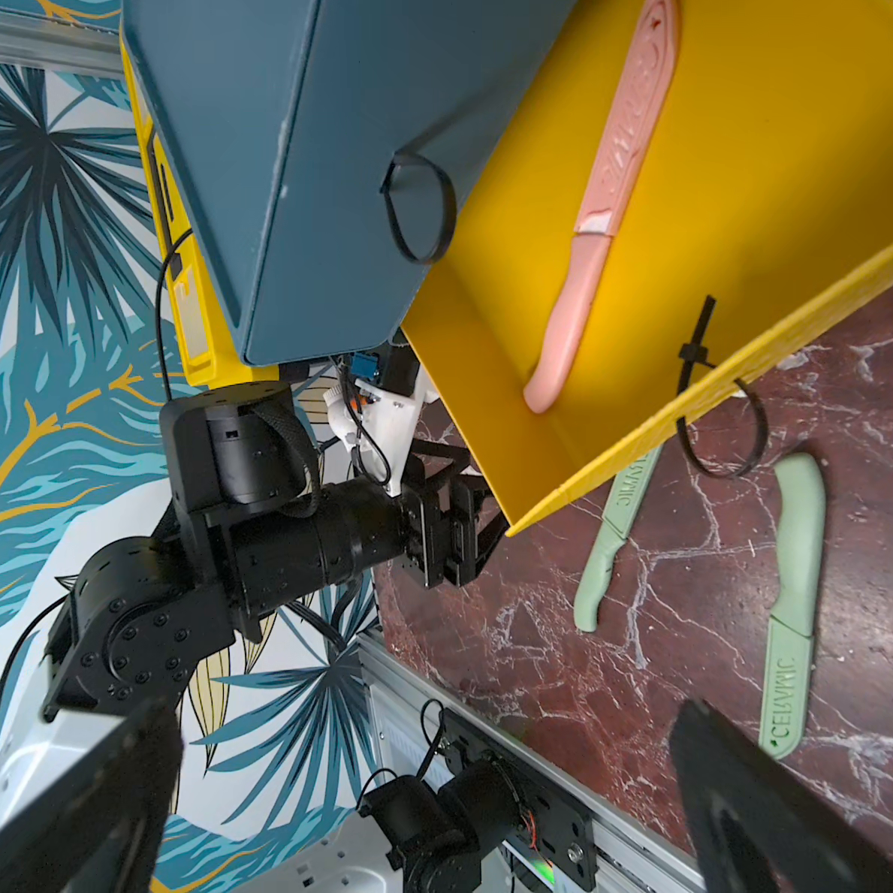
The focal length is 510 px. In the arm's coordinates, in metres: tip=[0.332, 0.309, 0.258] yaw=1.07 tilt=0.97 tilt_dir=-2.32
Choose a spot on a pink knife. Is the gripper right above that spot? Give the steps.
Pink knife: at (645, 80)
Spot straight below the gripper: (863, 470)
Offset right in the image ≈ -0.066 m
Offset up in the image ≈ 0.146 m
Image right, in the arm's axes = (cos(yaw), sin(yaw)) = (cos(1.07), sin(1.07)) = (0.480, 0.877)
Image up, in the arm's axes = (-sin(yaw), cos(yaw)) = (-0.877, 0.480)
Move = offset right × image right + offset up × image up = -0.066 × (0.480, 0.877) + 0.146 × (-0.877, 0.480) = (-0.160, 0.012) m
Goal = tip + move = (0.332, 0.309) + (-0.160, 0.012) = (0.172, 0.321) m
Distance to move = √((-0.160)² + 0.012²) = 0.160 m
Lined up (within 0.02 m)? 0.160 ≥ 0.02, so no
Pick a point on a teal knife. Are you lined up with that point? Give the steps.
Teal knife: at (610, 538)
Spot straight below the gripper: (863, 470)
Offset right in the image ≈ -0.121 m
Offset up in the image ≈ -0.077 m
Image right, in the arm's axes = (cos(yaw), sin(yaw)) = (cos(1.07), sin(1.07)) = (0.480, 0.877)
Image up, in the arm's axes = (-sin(yaw), cos(yaw)) = (-0.877, 0.480)
Move = offset right × image right + offset up × image up = -0.121 × (0.480, 0.877) + (-0.077) × (-0.877, 0.480) = (0.009, -0.143) m
Goal = tip + move = (0.332, 0.309) + (0.009, -0.143) = (0.341, 0.166) m
Distance to move = √(0.009² + (-0.143)²) = 0.143 m
Lined up (within 0.02 m)? 0.143 ≥ 0.02, so no
